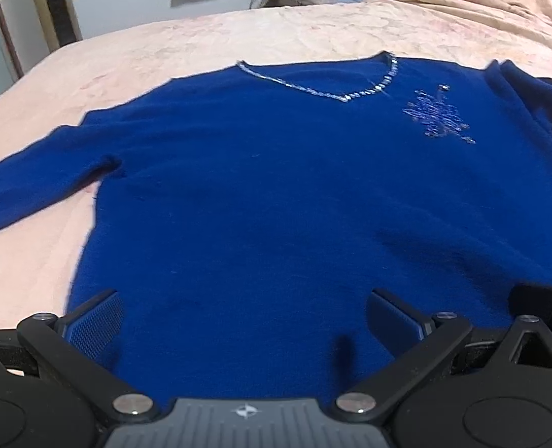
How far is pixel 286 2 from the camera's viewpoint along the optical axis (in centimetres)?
116.0

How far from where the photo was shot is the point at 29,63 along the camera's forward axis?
49.54 inches

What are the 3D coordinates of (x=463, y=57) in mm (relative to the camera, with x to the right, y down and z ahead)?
(265, -224, 443)

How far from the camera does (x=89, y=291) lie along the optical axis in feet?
0.685

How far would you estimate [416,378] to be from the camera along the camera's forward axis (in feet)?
0.230

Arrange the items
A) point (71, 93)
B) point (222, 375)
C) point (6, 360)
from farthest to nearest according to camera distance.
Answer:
point (71, 93)
point (222, 375)
point (6, 360)

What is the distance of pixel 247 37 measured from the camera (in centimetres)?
54.8

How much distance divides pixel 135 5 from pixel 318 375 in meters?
1.544

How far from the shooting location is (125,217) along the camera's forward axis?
255mm

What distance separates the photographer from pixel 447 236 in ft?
0.703

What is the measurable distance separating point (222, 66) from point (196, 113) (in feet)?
0.461

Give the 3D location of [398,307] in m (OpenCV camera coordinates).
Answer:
(0.041, 0.028, 0.121)

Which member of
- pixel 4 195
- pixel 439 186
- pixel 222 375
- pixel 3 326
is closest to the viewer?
pixel 222 375

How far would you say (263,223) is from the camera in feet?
0.785

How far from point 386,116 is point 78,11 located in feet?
4.741

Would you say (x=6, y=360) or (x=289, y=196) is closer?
(x=6, y=360)

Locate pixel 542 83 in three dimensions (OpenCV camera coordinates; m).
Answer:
(0.286, -0.141, 0.306)

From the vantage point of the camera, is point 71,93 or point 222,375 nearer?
point 222,375

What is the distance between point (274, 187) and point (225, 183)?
0.119 feet

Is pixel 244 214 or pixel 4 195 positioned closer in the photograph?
pixel 244 214

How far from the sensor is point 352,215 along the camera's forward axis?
0.239 metres

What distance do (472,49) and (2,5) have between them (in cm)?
164.1

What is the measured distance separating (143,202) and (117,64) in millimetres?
384
